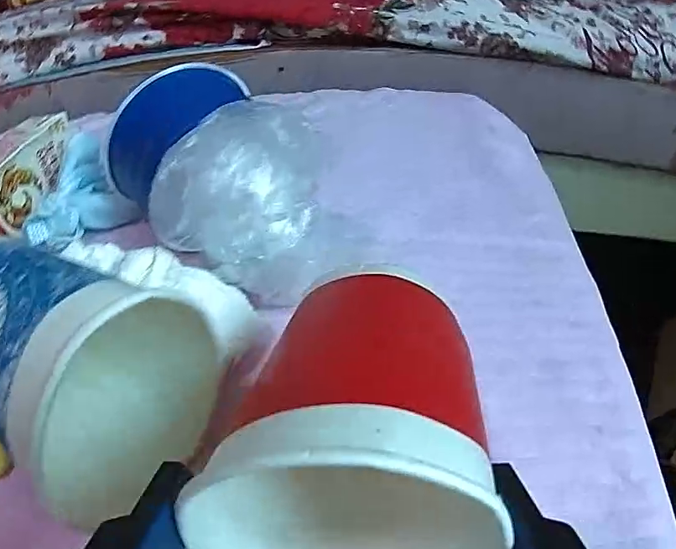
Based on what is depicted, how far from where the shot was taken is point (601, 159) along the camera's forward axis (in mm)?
507

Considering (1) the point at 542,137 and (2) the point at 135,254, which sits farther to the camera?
(1) the point at 542,137

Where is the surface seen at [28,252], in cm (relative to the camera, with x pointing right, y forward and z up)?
(-9.0, 13.3, 0.9)

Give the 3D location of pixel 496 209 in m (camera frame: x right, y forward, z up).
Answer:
(0.084, 0.266, 0.036)

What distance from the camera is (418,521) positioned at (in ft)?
0.28

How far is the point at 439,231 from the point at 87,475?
192mm

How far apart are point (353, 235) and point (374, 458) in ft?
0.60

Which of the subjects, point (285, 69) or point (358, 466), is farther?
point (285, 69)

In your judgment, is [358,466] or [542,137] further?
[542,137]

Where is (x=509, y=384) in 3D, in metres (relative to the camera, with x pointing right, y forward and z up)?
(0.061, 0.173, -0.038)

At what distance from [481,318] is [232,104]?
12.7cm

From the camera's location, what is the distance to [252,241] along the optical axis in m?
0.18

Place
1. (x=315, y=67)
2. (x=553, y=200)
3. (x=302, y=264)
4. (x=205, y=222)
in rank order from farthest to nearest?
1. (x=315, y=67)
2. (x=553, y=200)
3. (x=302, y=264)
4. (x=205, y=222)

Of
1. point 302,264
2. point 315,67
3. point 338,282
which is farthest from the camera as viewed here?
point 315,67

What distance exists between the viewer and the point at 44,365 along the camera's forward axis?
0.319 feet

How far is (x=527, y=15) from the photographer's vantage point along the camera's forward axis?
1.446 feet

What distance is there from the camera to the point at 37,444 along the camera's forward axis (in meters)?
0.10

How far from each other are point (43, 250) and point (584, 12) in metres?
0.54

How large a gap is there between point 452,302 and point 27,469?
0.544 feet

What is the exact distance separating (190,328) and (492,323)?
4.75 inches

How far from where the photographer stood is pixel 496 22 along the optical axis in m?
0.43

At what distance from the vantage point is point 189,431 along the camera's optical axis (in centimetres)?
14.8

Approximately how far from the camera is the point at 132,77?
0.47m
